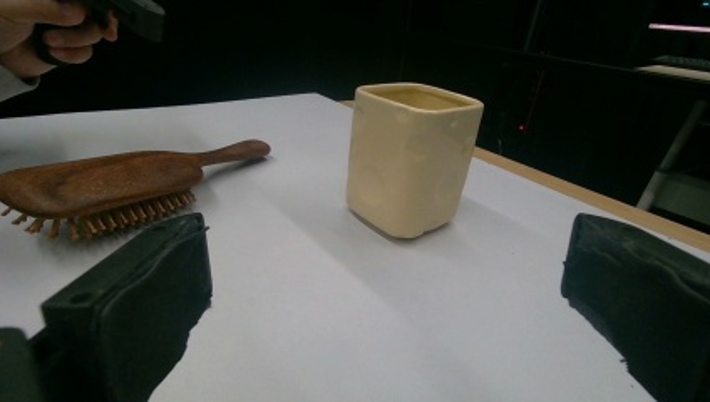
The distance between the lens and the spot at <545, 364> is 20.5 cm.
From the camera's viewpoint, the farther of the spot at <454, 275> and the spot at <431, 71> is the spot at <431, 71>.
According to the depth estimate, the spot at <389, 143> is 26.5 cm from the camera.
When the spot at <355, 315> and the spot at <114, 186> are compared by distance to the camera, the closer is the spot at <355, 315>.
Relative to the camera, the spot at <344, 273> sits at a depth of 26.0 cm.
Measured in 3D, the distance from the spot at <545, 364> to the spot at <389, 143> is 16.9 cm.
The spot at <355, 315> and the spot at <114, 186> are 19.6 cm apart.
